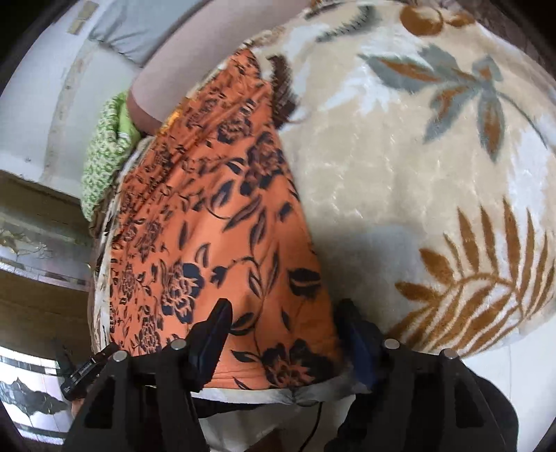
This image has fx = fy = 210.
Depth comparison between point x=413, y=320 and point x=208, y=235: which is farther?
Point x=208, y=235.
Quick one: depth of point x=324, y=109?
15.3 cm.
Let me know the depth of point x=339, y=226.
12.8 cm.
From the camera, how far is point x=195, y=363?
6.9 cm.
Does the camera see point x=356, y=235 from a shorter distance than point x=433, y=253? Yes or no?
No.
